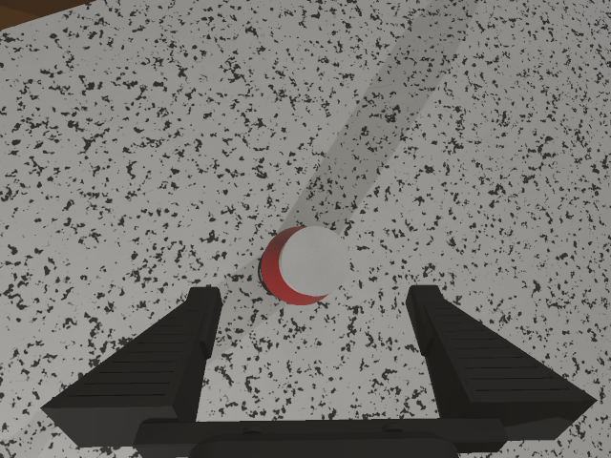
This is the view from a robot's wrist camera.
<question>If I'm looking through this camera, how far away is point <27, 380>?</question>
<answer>241mm.</answer>
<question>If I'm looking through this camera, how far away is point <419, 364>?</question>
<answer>287mm.</answer>
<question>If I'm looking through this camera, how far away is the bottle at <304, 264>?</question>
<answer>147mm.</answer>
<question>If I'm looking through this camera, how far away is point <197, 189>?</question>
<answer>279mm.</answer>
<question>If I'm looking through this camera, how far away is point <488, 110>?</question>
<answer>336mm.</answer>
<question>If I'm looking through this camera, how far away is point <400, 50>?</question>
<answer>330mm.</answer>
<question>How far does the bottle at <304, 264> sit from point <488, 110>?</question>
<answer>291mm.</answer>
